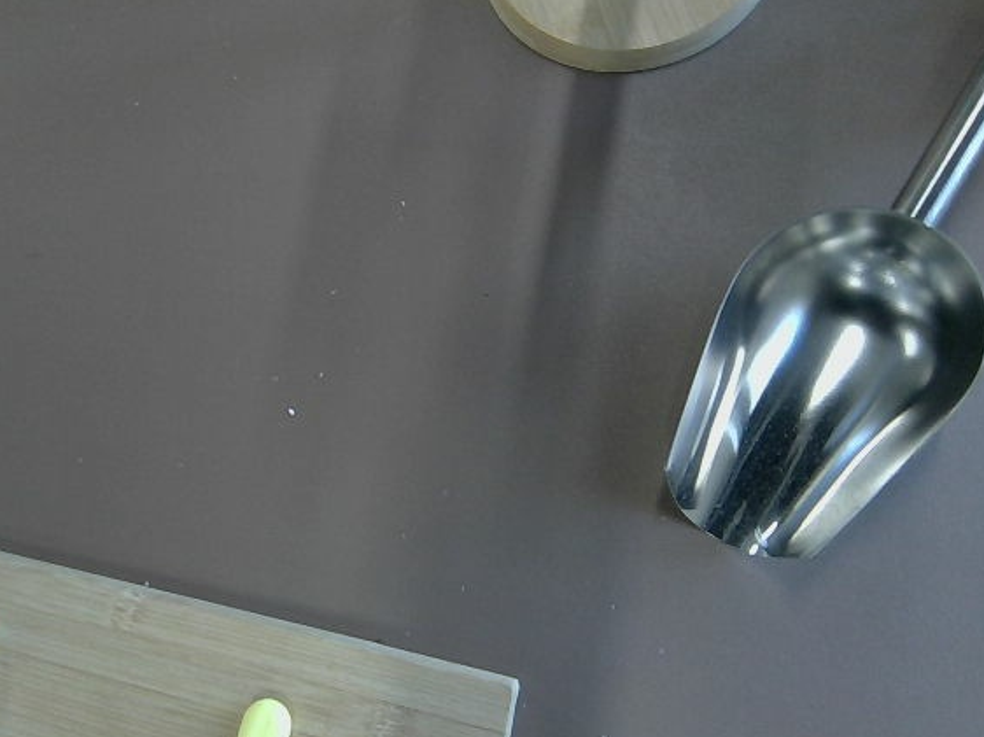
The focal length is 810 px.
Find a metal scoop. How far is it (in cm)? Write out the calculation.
Location: (846, 345)
Endpoints: (784, 230), (960, 396)
Size in pixels = √((960 − 784)² + (396 − 230)²) = 242 px
Actual size ≈ 9.2 cm
Depth = focal length × actual size / size in pixels = 810 × 9.2 / 242 = 30.8 cm
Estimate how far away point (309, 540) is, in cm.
38.8
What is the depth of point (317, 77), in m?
0.434
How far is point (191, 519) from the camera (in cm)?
40.2
